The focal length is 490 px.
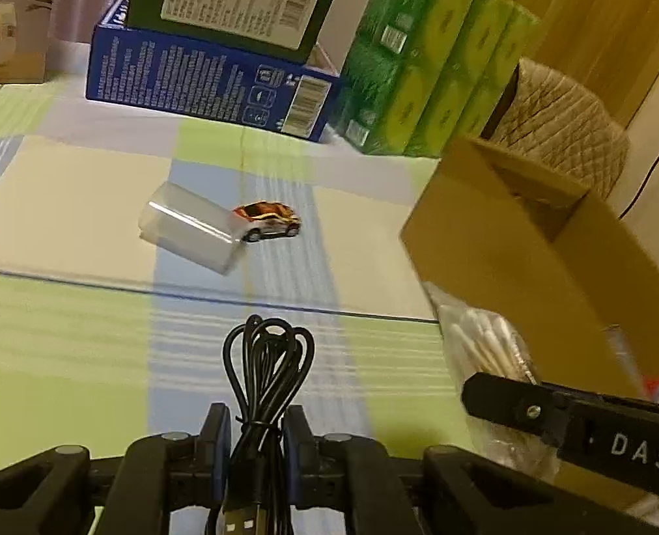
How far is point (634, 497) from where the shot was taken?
212 mm

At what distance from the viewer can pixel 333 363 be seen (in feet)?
1.11

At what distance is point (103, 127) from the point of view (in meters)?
0.44

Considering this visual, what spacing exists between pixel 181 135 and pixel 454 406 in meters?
0.37

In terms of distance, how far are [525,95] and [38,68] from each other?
2.344ft

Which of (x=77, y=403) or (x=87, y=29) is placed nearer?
(x=77, y=403)

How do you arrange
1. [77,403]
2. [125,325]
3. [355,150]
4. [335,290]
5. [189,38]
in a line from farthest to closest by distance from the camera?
[355,150], [189,38], [335,290], [125,325], [77,403]

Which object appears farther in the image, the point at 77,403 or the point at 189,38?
the point at 189,38

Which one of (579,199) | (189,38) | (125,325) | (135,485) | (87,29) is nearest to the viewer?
(135,485)

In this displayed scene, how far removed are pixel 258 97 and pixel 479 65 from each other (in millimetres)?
312

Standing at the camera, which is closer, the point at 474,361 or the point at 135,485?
the point at 135,485

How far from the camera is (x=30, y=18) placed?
0.40m

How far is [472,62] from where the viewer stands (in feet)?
1.95

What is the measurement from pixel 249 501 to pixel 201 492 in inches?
1.49

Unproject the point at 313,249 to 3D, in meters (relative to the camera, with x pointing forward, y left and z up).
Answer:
(0.425, 0.014, 0.016)

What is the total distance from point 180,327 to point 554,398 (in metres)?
0.24

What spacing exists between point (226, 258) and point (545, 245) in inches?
9.09

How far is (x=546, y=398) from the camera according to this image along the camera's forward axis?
15.5cm

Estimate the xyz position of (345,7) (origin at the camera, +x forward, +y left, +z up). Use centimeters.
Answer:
(108.5, -5.8, 64.4)

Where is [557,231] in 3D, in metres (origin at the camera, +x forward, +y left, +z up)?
(0.543, -0.277, 0.046)

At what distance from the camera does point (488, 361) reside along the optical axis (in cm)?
19.9

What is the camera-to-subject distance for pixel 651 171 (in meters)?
0.86

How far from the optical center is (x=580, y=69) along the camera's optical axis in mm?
791
